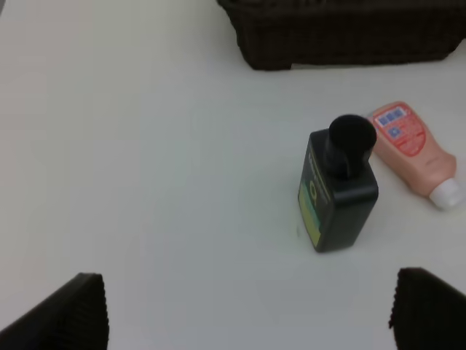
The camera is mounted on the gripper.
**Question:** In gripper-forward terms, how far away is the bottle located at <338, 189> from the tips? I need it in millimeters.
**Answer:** 183 mm

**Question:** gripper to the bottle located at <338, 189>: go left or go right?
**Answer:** right

